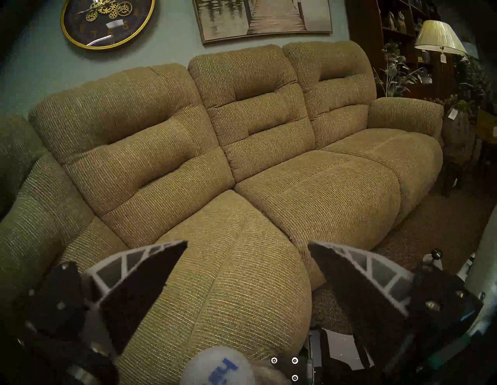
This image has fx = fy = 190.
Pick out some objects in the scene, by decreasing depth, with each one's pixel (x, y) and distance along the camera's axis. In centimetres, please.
- green potted plant: [398, 76], 141.9 cm
- framed dock picture: [217, 20], 106.0 cm
- beige striped sofa: [249, 157], 99.7 cm
- white price tag: [115, 23], 80.0 cm

